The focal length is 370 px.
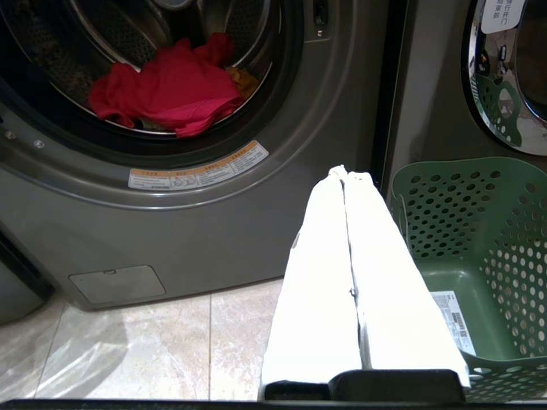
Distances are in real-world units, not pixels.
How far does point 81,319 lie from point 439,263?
81.9cm

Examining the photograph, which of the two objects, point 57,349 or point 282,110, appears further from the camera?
point 57,349

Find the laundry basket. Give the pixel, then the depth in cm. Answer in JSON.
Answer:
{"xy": [519, 268], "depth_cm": 67.3}

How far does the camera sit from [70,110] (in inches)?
24.56

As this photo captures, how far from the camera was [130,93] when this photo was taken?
26.56 inches

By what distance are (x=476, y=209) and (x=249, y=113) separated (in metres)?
0.497

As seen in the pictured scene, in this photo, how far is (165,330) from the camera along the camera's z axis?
812 mm

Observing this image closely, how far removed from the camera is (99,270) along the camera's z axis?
2.466 ft

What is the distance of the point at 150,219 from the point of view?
67.2cm

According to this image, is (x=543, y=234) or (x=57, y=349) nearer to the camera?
(x=543, y=234)

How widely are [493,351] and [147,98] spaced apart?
824 mm

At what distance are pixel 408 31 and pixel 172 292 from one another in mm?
683

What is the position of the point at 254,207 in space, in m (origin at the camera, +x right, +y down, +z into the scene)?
(-0.033, 0.005, 0.695)

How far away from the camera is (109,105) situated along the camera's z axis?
2.180 ft

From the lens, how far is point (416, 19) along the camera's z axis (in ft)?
1.653

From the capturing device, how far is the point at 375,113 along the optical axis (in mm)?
634

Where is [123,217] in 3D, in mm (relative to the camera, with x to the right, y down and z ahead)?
(-256, 22, 662)
